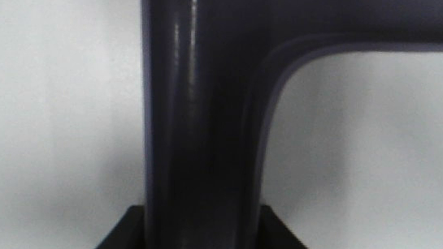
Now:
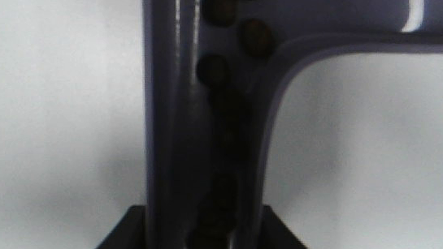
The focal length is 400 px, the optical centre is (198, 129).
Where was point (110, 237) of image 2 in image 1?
on the gripper
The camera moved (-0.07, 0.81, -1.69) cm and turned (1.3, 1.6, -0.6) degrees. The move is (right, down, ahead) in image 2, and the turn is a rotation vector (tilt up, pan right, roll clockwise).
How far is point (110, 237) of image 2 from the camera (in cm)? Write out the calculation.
In image 1: it moves with the camera, so can't triangulate
Estimated depth: about 9.4 cm
